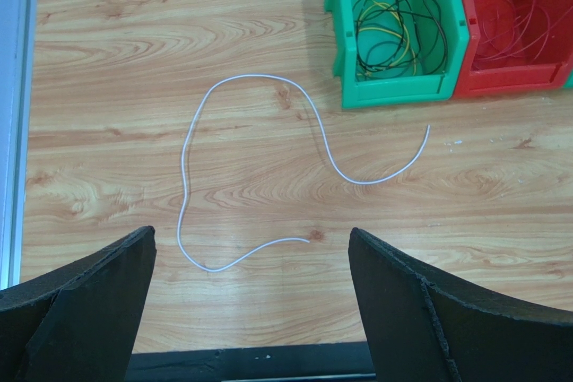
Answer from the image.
**how much further forward from fingertips to the red plastic bin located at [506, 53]
Round it. Tell me briefly.**
I'd say 12 in.

**lateral delta fingertips to the red plastic bin
Round it. Tell me briefly.**
12 in right, approximately.

